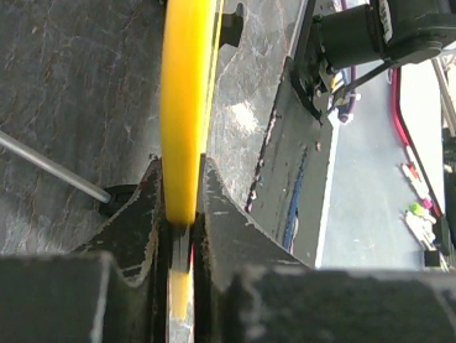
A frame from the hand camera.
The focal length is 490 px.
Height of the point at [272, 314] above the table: 6 inches.
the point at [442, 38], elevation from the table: 5 inches.
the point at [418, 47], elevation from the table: 4 inches.
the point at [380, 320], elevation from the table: 7 inches.
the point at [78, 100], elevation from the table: 0 inches.
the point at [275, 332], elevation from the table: 6 inches.
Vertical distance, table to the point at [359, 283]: 6 inches.
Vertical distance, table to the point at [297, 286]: 6 inches.
